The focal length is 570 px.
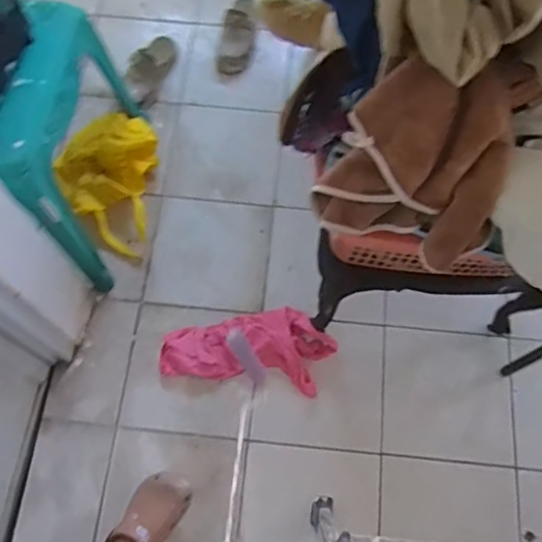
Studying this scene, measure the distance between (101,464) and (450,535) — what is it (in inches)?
31.69

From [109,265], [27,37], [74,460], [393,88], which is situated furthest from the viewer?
[109,265]

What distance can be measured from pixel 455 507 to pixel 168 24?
1.73 meters

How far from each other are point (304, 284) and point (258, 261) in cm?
14.9

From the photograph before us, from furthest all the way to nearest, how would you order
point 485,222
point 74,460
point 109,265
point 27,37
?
point 109,265 → point 74,460 → point 27,37 → point 485,222

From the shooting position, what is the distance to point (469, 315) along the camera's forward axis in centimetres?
143.3

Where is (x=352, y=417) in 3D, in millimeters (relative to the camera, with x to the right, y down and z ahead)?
(196, 350, 1353)

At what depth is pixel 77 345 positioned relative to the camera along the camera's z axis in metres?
1.42

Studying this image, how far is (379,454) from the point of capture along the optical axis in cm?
132.8

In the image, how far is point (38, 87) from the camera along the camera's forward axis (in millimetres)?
1141

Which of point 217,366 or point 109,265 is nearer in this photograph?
point 217,366

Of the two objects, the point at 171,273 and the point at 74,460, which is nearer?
the point at 74,460

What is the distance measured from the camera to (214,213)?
1.61 m

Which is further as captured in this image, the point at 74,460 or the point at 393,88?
the point at 74,460

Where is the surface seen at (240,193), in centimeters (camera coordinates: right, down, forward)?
(-9.1, -22.6, 166.0)

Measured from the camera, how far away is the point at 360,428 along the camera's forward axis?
4.417 ft

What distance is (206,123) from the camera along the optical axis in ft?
5.46

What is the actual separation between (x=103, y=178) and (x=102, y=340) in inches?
17.17

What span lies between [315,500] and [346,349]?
1.163 ft

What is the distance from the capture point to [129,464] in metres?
1.33

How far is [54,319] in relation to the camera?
53.26 inches

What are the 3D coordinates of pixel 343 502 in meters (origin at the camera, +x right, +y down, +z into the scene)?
(0.168, 0.536, 1.309)

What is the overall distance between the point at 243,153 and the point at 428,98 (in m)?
1.11
